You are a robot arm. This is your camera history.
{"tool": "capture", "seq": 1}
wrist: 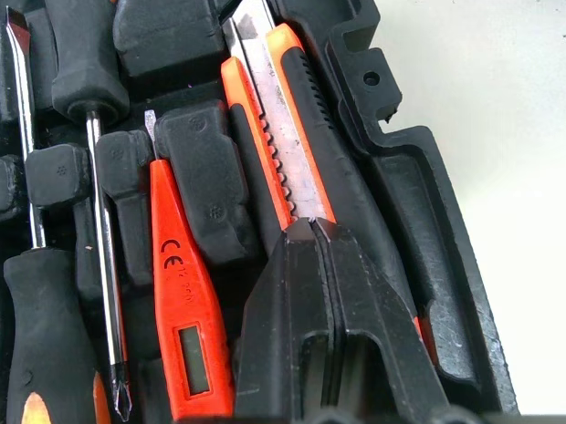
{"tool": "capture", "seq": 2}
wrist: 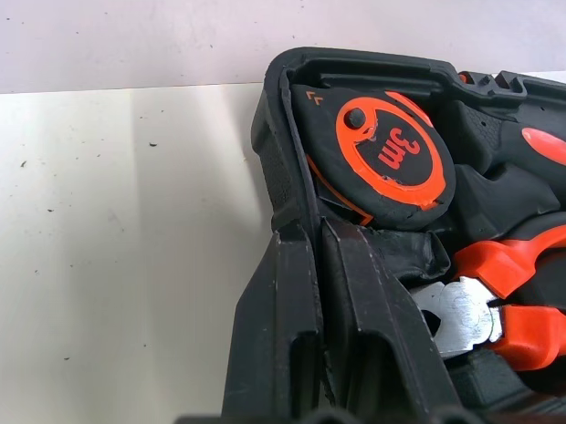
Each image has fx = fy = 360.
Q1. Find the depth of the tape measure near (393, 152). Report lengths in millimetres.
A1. 117 millimeters.

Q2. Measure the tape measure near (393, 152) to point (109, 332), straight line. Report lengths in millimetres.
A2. 98 millimeters.

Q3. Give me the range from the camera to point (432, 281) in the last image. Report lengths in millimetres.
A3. 113 millimeters.

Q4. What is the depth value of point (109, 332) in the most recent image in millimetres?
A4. 93 millimeters.

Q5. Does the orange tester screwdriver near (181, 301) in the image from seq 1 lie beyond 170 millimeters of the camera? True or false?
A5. False.

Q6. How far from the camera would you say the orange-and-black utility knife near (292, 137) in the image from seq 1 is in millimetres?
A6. 106 millimeters.

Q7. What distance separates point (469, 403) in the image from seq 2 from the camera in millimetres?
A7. 94 millimeters.

